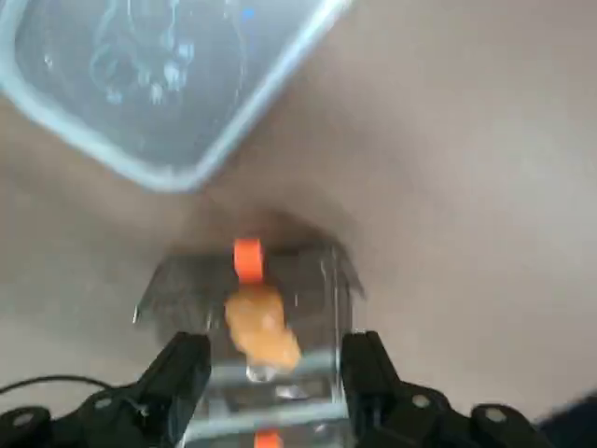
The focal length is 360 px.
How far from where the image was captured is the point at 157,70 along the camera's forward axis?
176mm

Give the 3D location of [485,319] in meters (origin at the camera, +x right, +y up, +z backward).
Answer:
(0.153, -0.076, -0.298)

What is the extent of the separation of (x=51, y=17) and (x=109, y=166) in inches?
2.84

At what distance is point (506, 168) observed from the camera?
22.2 cm

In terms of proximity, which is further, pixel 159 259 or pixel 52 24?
pixel 159 259

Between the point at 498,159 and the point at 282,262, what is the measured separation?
15.0 cm

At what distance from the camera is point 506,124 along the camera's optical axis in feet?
0.68

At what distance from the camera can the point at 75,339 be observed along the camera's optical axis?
0.27 metres

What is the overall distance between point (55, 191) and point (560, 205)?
1.043 feet

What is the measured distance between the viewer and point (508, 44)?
184 mm

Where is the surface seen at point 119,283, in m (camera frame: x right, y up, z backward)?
(-0.123, -0.038, -0.244)

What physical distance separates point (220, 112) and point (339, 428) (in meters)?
0.22

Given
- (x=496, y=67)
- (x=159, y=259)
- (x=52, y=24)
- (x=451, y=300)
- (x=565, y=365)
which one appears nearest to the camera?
(x=52, y=24)

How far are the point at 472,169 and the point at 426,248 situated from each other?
0.202 feet

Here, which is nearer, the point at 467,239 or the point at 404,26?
the point at 404,26

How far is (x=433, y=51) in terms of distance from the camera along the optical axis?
18.3 cm

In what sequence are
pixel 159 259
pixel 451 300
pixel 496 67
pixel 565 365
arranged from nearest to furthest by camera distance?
pixel 496 67 → pixel 159 259 → pixel 451 300 → pixel 565 365

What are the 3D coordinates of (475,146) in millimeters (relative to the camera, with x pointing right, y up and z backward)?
(103, 49, -213)

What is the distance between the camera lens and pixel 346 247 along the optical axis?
0.24 meters

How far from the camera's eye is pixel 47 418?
8.4 centimetres

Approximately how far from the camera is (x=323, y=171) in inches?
8.38

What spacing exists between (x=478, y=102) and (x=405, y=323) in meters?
0.17
